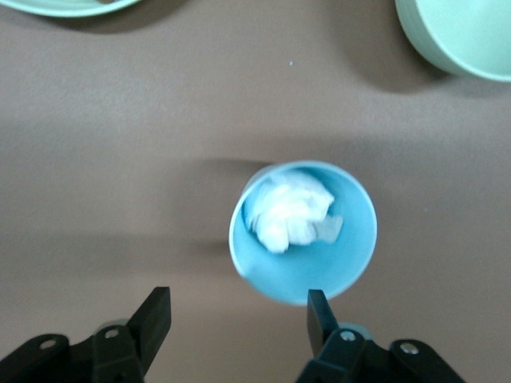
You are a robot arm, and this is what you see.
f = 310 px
If you swept your gaze across the photo from one side edge to the other, which edge, right or left, should you start from to reach the pale green bowl at (461, 36) as early as possible? Answer: right
Suppose the picture is rotated 180 degrees. Which side of the gripper would the pale blue cup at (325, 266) then be on, right or left? Answer: left
